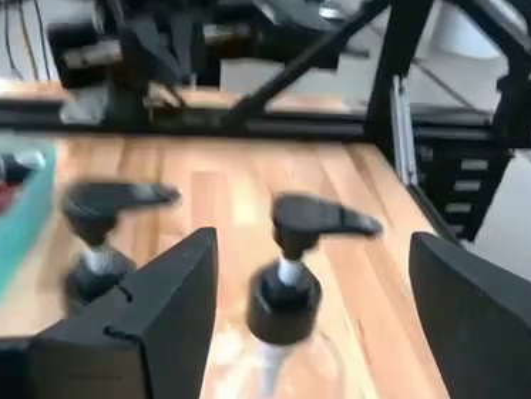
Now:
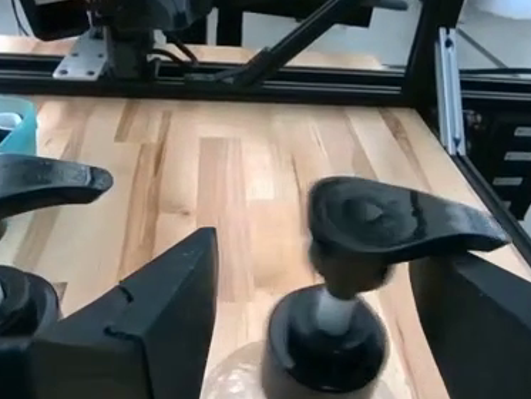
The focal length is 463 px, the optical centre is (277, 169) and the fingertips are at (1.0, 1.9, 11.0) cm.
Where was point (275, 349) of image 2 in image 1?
[255, 299]
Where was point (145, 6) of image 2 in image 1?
[155, 69]
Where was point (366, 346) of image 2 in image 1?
[309, 291]
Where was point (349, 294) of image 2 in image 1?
[296, 255]
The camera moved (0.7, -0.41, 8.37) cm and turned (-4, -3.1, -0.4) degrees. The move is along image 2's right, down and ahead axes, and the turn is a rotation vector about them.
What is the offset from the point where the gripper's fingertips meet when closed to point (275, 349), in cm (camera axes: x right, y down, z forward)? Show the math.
In image 1: (255, 299)
Lens distortion: small
Corrected for the turn = (255, 299) rotated by (4, 3.1, 0.4) degrees = (279, 265)
Parallax in y = 265 − 349 = -84 px
Pixels from centre = 265 − 169 = 96 px
Depth = (focal length × move down − pixels from centre × move ahead) ÷ parallax = (463 × (-0.41) − 96 × 8.37) ÷ (-84) = (-189.83 − 803.52) ÷ (-84) = -993.35 ÷ (-84) = 11.8 cm
Right of the camera = (x − centre x) × depth ÷ focal length = (275 − 277) × 11.8 ÷ 463 = -0.1 cm
Down from the camera = (y − centre y) × depth ÷ focal length = (349 − 169) × 11.8 ÷ 463 = 4.6 cm
Offset = (right, down, depth) − fingertips = (-0.1, 4.6, 11.8) − (1.0, 1.9, 11.0) = (-1.1, 2.7, 0.8) cm
Would closing now pinch that exact spot? no
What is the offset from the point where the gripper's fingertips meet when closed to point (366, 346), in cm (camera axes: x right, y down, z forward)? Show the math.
In image 1: (309, 291)
Lens distortion: small
Corrected for the turn = (309, 291) rotated by (4, 3.1, 0.4) degrees = (333, 258)
Parallax in y = 258 − 346 = -88 px
Pixels from centre = 258 − 169 = 89 px
Depth = (focal length × move down − pixels from centre × move ahead) ÷ parallax = (463 × (-0.41) − 89 × 8.37) ÷ (-88) = (-189.83 − 744.93) ÷ (-88) = -934.76 ÷ (-88) = 10.6 cm
Right of the camera = (x − centre x) × depth ÷ focal length = (366 − 277) × 10.6 ÷ 463 = 2.0 cm
Down from the camera = (y − centre y) × depth ÷ focal length = (346 − 169) × 10.6 ÷ 463 = 4.1 cm
Offset = (right, down, depth) − fingertips = (2.0, 4.1, 10.6) − (1.0, 1.9, 11.0) = (1.0, 2.2, -0.4) cm
Would closing now pinch that exact spot? no
